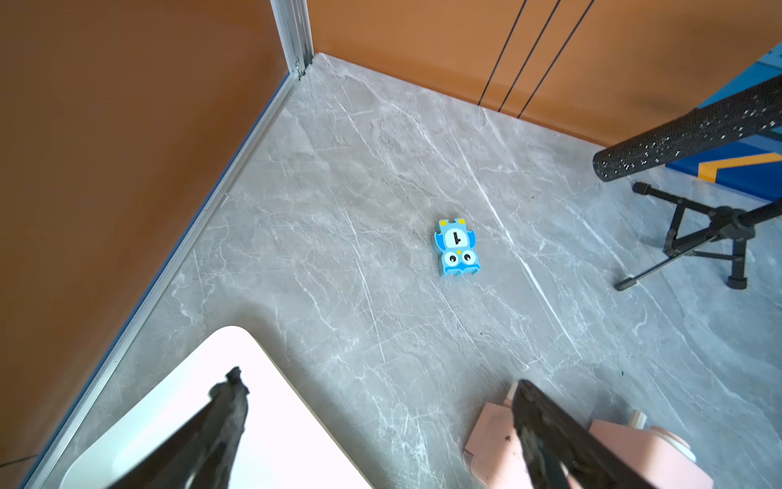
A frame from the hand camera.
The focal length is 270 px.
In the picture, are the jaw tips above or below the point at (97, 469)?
above
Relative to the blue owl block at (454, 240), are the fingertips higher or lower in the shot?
lower
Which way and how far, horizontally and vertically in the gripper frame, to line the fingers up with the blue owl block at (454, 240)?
92 millimetres to the right, then 71 millimetres down
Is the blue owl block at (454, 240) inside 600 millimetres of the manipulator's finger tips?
yes
